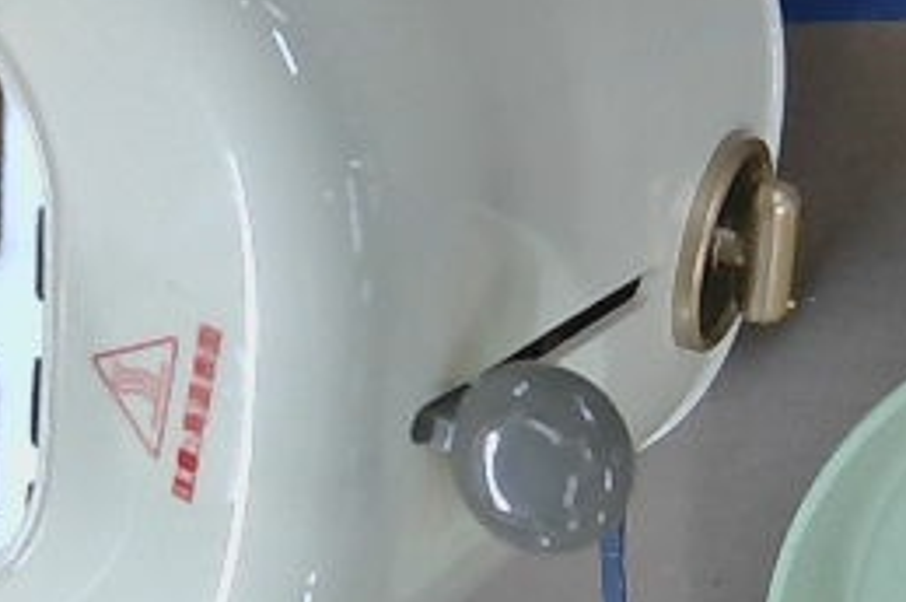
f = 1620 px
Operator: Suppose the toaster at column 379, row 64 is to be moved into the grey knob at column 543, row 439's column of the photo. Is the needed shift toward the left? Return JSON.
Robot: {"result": "no"}
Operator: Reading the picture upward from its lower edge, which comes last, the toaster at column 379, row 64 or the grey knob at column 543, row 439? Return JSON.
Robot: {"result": "the toaster"}
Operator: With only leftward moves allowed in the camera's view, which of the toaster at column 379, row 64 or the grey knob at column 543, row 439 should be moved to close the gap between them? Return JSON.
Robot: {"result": "the grey knob"}
